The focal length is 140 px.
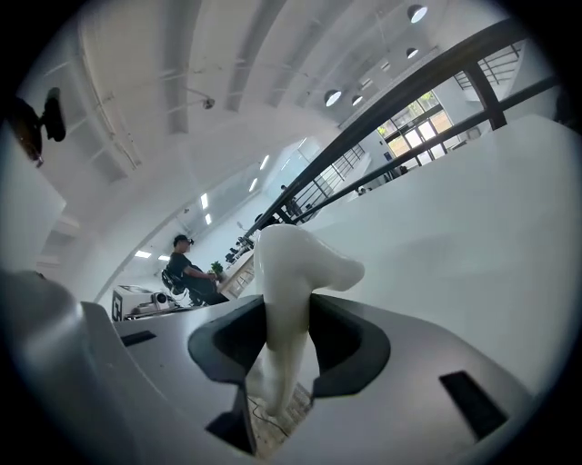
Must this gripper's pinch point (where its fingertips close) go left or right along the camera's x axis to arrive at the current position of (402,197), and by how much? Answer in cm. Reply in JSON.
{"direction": "right", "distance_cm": 33.3}

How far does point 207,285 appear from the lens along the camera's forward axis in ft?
5.557

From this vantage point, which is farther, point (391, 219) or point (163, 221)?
point (163, 221)

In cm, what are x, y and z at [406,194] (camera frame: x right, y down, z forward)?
(33.6, -10.6, 33.0)

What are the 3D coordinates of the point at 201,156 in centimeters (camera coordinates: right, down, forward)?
(-204.6, -168.4, 258.5)

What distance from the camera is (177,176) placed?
229.2 cm

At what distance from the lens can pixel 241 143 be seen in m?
3.142

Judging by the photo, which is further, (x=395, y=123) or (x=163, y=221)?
(x=395, y=123)

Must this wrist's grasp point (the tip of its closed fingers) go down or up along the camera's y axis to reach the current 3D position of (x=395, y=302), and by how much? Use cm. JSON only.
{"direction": "down", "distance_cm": 5.1}

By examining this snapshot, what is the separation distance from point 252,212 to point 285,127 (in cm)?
362.3

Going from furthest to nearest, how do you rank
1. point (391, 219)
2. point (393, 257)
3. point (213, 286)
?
point (213, 286), point (391, 219), point (393, 257)

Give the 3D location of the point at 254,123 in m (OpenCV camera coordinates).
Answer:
(-1.093, -3.127, 3.370)

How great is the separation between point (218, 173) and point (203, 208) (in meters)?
2.962

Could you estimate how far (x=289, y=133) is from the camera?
13.371ft

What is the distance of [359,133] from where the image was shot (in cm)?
48.6

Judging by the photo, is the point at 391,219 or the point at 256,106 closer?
the point at 391,219

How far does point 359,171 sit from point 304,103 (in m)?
3.743

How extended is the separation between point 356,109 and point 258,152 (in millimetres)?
5593

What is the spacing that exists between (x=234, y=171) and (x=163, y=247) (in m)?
4.499

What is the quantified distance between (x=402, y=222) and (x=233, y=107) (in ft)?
15.356

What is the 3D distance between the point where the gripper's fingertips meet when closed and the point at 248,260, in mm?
1939

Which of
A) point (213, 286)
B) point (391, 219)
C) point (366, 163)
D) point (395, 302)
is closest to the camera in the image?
point (395, 302)

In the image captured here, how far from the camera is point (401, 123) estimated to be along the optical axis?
13.806 feet

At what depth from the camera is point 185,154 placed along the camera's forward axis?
2380mm

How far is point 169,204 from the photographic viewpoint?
7.190 ft

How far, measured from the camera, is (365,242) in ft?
1.086

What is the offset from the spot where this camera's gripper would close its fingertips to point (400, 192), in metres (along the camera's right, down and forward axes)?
(0.353, -0.176, 0.256)
